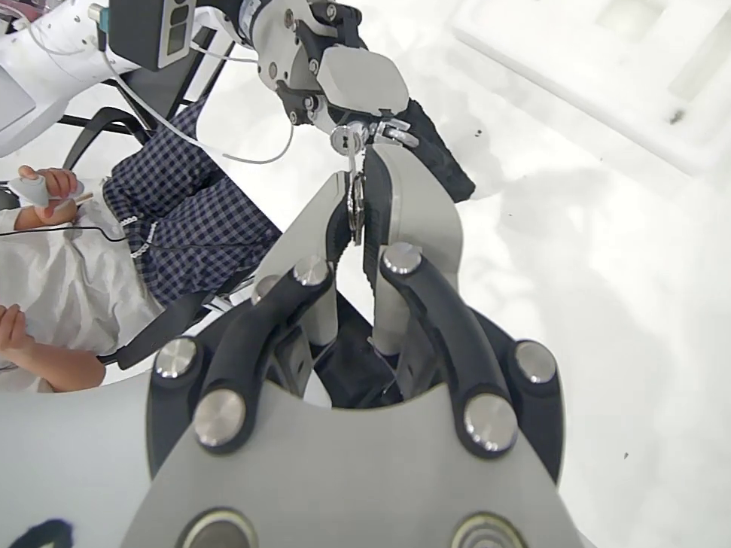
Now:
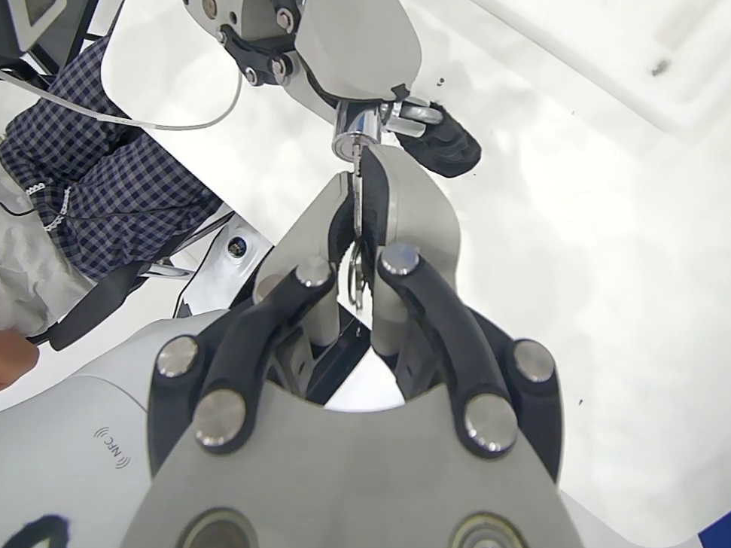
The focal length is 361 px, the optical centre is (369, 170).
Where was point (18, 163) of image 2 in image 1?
[117, 199]
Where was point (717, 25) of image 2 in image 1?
[728, 77]
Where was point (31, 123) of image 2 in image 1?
[133, 166]
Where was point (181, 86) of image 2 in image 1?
[259, 137]
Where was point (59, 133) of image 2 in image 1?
[154, 175]
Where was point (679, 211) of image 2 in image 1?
[714, 254]
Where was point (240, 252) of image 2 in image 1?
hidden
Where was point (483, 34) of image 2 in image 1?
[515, 92]
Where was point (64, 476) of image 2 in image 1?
[131, 449]
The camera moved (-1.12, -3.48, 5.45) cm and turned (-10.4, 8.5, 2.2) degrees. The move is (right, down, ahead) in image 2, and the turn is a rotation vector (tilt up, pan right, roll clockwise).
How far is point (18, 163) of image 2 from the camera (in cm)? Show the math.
Same point in image 1: (117, 199)
Lens distortion: too large to triangulate
Depth by eye ~ 65.8 cm
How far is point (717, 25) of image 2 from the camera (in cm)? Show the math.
Same point in image 1: (728, 77)
Lens distortion: too large to triangulate
Depth by eye ~ 27.9 cm
